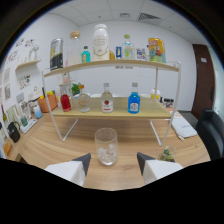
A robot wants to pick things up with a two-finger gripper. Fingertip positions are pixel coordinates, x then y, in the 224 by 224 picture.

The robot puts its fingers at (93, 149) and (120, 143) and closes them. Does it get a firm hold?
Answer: Yes

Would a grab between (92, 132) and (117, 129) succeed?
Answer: No

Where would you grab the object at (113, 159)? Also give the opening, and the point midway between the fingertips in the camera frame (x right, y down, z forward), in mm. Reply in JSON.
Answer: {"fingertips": [[92, 143], [120, 140]], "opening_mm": 84, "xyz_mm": [-17, 87, 244]}

